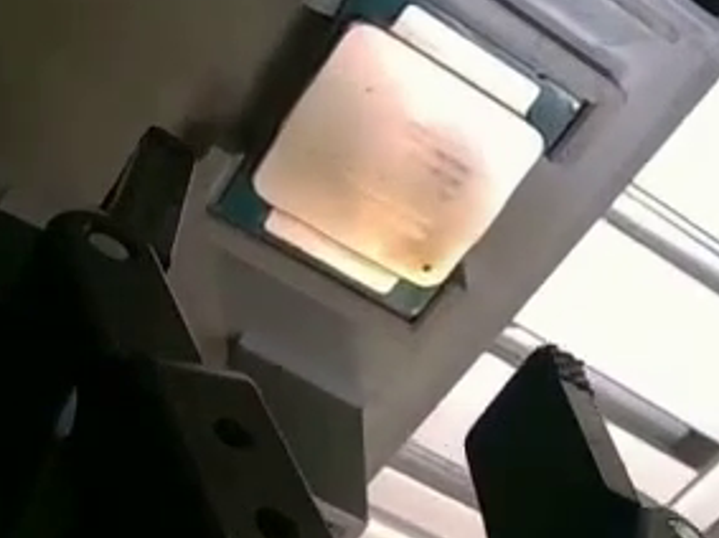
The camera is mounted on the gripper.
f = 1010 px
In camera coordinates, the cpu at 400,161 has a depth of 180 millimeters.
In the real scene, the surface at 166,328 and the cpu at 400,161 are separated by 84 millimeters, point to point.
The Euclidean distance from the surface at 41,115 to the surface at 349,97 measures 60 millimeters.
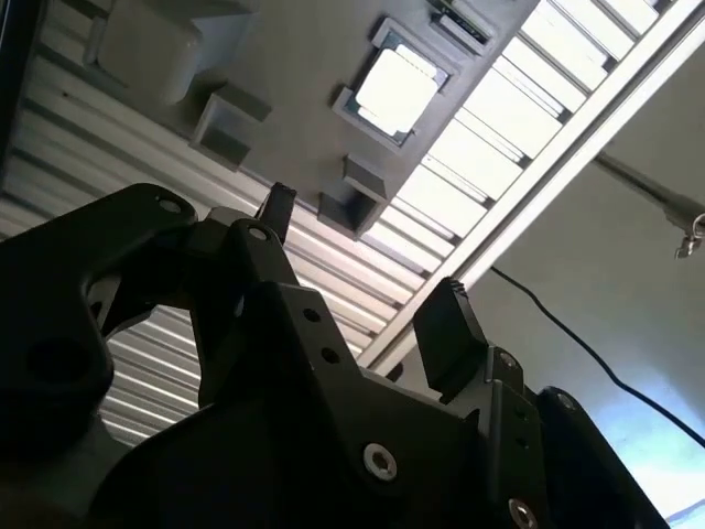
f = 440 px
In camera coordinates, the surface at 539,69 has a depth of 290 millimeters.
In the real scene, the surface at 174,292 and the surface at 435,434 are separated by 64 millimeters, point to point.
The Euclidean distance from the surface at 539,69 to the surface at 223,141 measures 218 millimeters.
